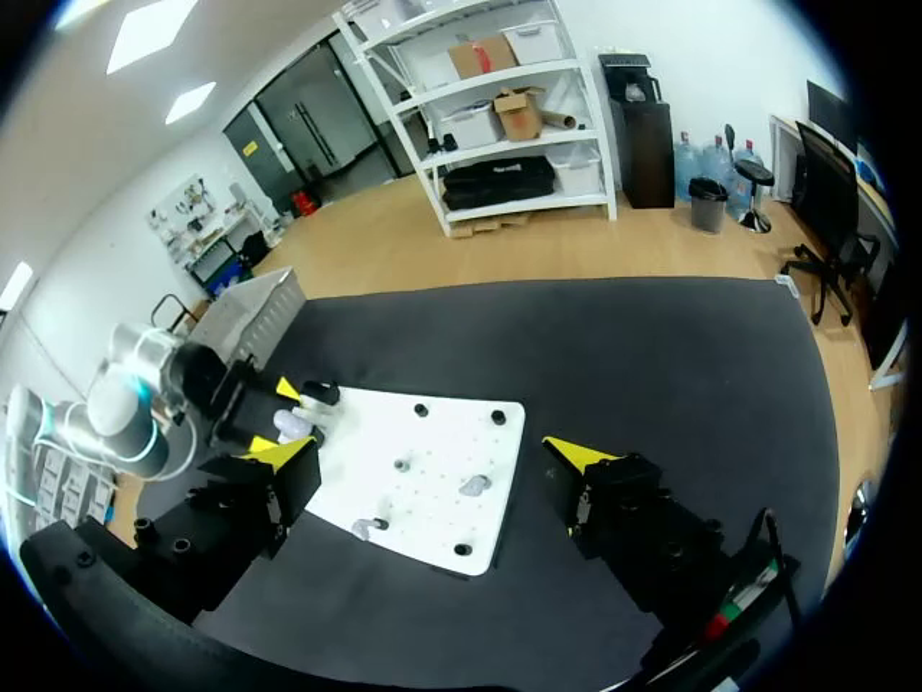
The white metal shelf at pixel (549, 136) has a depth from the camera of 51.6in.
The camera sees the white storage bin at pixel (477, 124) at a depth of 54.7in.
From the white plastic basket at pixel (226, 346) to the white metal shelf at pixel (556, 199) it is 71.7in.
